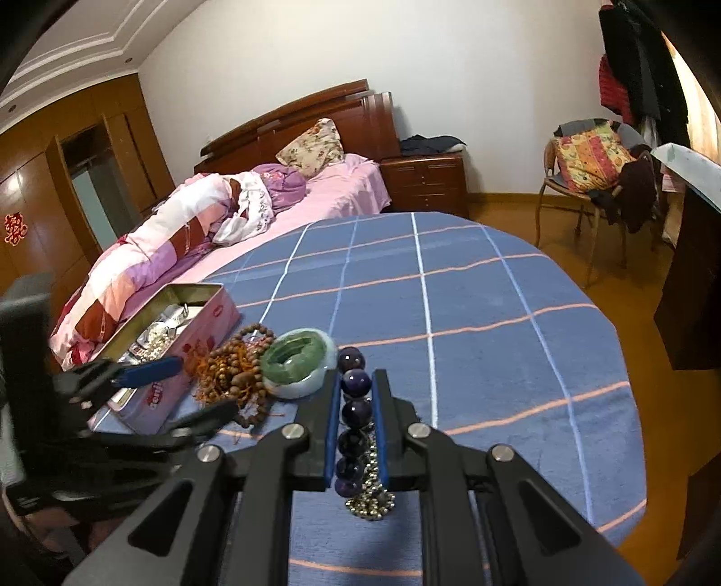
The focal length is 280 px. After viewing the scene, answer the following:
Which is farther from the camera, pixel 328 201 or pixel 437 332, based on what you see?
pixel 328 201

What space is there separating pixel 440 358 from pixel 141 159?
357.5 cm

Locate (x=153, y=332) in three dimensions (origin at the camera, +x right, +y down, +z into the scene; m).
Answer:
(-0.289, 0.036, 0.328)

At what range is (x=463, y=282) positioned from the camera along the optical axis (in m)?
0.261

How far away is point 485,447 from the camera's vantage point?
0.136 metres

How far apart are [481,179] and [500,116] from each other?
52.8 centimetres

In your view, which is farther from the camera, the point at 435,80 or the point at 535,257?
the point at 435,80

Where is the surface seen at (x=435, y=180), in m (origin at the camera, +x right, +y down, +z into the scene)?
(0.516, -0.785, 1.527)

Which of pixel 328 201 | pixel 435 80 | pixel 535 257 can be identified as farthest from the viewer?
pixel 435 80

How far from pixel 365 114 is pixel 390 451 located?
197.0 centimetres

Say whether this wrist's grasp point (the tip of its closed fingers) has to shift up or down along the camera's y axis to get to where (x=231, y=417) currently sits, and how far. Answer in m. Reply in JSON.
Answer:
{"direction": "down", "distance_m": 0.033}

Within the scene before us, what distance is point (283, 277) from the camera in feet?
1.212

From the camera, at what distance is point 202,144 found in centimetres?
221.3

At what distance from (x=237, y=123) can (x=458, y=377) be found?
9.035 ft

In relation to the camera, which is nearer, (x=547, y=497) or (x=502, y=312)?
(x=547, y=497)

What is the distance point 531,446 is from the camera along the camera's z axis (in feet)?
0.395

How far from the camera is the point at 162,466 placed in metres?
0.090

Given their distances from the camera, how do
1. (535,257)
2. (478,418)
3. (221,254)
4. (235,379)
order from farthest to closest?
(221,254) → (535,257) → (235,379) → (478,418)

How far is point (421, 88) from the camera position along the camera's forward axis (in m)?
1.432

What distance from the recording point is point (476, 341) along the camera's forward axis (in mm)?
202

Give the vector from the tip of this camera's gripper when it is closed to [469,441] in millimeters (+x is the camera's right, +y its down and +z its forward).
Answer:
(70, 45, 14)

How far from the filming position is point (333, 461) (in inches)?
2.81

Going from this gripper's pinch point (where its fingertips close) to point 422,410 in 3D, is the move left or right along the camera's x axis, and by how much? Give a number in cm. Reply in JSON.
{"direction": "right", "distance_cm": 4.6}

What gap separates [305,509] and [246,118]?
2.723 metres

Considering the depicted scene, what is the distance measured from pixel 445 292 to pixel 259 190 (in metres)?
1.175

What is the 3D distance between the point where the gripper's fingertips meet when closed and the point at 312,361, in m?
0.073

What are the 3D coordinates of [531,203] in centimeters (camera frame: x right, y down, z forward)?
(137.2, -79.7, 167.2)
